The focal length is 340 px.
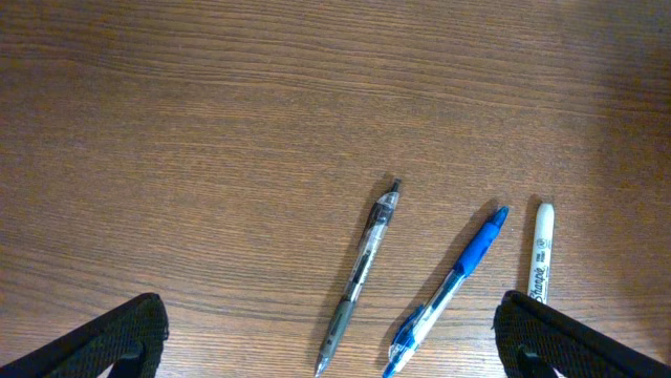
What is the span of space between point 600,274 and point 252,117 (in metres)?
0.275

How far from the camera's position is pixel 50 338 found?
0.230 m

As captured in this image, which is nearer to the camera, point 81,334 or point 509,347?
point 81,334

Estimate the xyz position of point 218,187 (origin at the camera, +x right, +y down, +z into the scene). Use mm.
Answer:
(-82, -2, 238)

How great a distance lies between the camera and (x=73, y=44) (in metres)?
0.239

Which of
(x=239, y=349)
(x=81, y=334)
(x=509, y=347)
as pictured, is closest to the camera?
(x=81, y=334)

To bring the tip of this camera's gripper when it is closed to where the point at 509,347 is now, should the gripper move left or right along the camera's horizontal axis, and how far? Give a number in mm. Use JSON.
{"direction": "right", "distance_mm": 46}

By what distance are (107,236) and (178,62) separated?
132 mm

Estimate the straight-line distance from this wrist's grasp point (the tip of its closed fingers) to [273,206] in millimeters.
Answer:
151

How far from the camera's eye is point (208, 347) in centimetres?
23.3

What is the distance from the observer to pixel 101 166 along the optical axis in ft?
0.776

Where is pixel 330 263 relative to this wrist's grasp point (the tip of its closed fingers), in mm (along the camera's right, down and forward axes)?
(-3, 17, 143)

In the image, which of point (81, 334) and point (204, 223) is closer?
point (81, 334)

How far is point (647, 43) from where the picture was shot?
0.829 feet

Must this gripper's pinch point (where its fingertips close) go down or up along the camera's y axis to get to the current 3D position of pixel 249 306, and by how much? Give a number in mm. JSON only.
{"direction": "down", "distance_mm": 47}

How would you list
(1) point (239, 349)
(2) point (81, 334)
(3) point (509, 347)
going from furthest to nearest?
(1) point (239, 349) → (3) point (509, 347) → (2) point (81, 334)

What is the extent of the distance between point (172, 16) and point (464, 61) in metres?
0.214

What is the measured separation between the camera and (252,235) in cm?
23.7

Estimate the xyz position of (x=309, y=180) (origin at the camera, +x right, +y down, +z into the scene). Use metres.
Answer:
(-0.018, -0.007, 0.240)

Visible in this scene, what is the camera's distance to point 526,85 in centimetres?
24.8

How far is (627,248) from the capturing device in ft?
0.805

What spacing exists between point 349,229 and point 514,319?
6.21 inches

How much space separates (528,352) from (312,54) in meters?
0.222

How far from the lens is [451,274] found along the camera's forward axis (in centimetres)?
23.5

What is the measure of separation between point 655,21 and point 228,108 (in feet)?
1.062

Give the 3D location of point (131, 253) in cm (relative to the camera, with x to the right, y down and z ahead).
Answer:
(-14.2, 4.4, 23.4)
